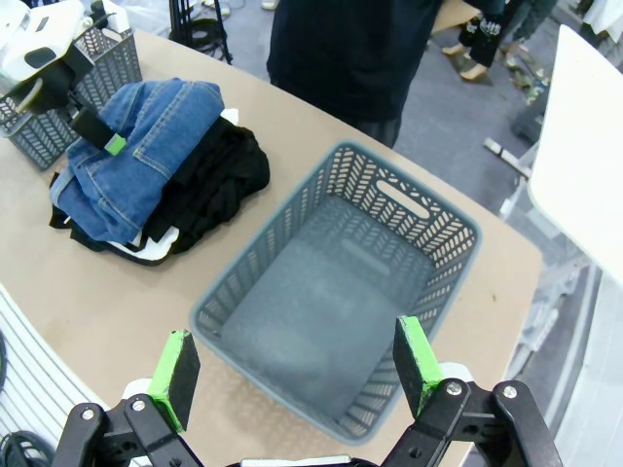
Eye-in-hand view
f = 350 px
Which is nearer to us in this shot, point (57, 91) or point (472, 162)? Point (57, 91).
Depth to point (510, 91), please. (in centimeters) Around 207.4 centimetres.
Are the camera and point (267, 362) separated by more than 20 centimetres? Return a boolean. True
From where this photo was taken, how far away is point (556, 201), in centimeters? Around 62.3 centimetres.
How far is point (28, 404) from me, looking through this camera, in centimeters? Around 48.0 centimetres.
